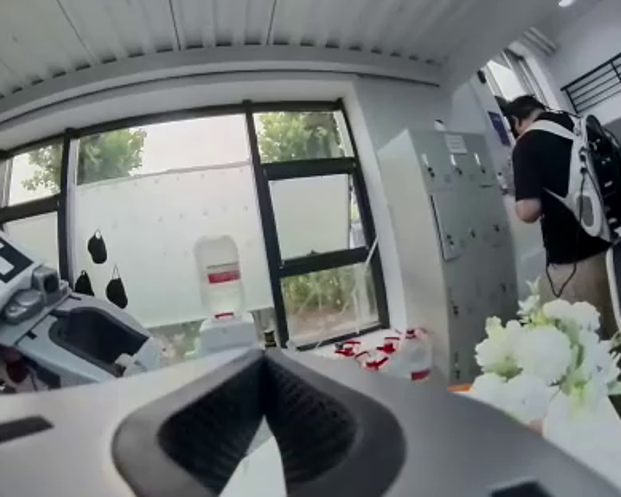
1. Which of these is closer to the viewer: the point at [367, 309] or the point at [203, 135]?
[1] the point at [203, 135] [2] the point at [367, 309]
1
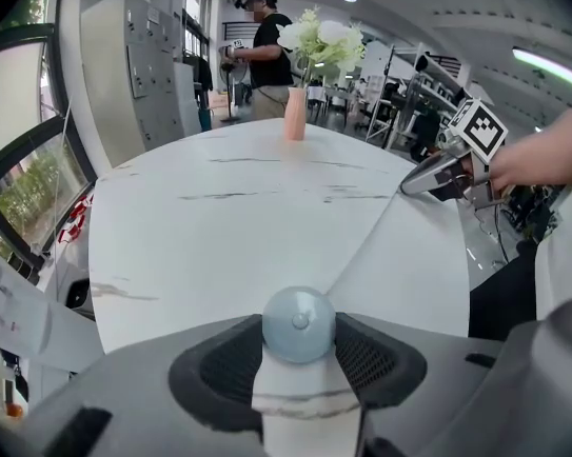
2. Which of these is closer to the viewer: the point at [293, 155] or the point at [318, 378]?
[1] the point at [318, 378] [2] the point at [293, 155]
1
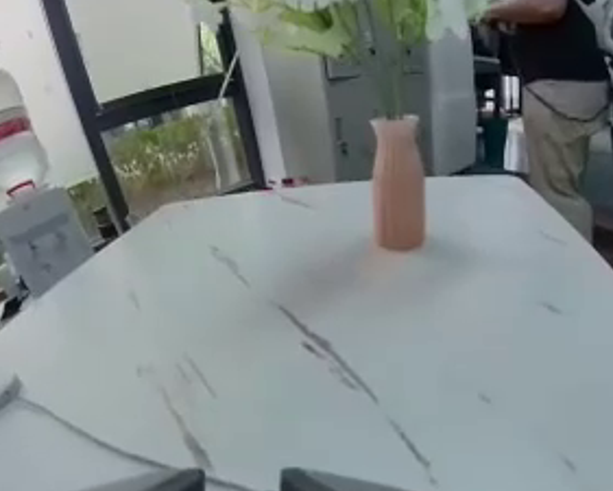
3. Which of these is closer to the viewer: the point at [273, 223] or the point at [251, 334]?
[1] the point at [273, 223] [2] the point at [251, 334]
2
